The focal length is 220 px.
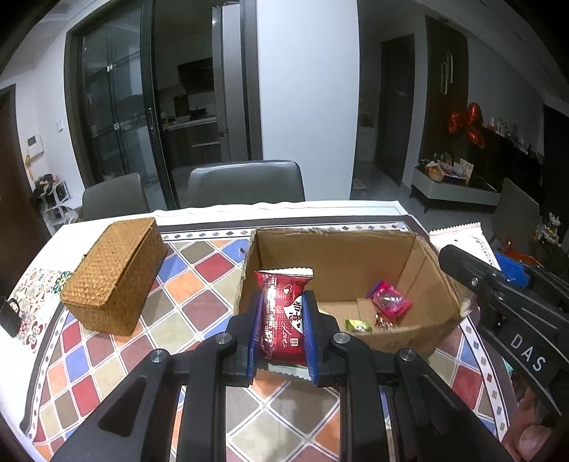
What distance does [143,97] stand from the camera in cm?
101.1

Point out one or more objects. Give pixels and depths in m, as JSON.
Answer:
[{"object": "red snack packet", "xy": [282, 313], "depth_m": 0.106}, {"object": "patterned tablecloth", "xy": [199, 284], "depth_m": 0.400}, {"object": "pink candy", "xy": [389, 298], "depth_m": 0.300}, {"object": "woven lidded basket", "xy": [113, 277], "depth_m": 0.285}, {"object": "open cardboard box", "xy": [341, 256], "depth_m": 0.293}]

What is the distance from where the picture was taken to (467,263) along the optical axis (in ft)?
0.31

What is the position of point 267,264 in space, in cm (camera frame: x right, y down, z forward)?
(-2.0, 3.2, 30.8)

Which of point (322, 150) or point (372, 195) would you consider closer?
point (322, 150)

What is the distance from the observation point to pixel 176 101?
2.75 meters

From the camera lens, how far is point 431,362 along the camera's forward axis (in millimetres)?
247

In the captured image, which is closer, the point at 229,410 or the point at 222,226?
the point at 229,410

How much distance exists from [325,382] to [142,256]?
421 millimetres

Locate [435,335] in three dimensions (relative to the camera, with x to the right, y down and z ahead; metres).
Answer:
(0.153, 0.094, 0.164)

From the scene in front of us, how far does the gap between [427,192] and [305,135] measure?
5.056 ft

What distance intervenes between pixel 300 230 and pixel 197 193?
1.639 ft

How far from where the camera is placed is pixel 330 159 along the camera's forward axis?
1311 millimetres

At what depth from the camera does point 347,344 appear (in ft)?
0.24

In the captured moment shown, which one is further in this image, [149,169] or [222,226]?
[149,169]

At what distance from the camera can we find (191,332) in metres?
0.32

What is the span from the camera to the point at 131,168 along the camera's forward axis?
4.448ft

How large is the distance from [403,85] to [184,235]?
9.970 ft
